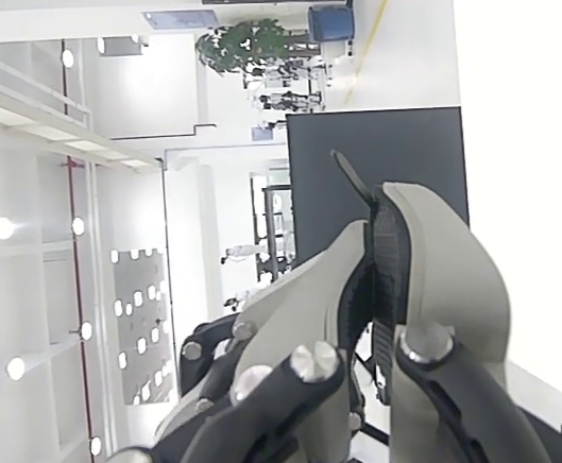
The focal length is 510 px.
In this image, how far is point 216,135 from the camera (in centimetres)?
686.8

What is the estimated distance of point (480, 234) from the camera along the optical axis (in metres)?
0.587

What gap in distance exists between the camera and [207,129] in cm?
687.2

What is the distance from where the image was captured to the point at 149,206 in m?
6.934

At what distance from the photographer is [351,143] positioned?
172.1 cm

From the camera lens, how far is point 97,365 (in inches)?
264.04

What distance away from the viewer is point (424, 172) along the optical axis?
5.691 ft

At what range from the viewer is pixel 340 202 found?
1.712 m

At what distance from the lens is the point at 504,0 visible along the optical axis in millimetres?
479
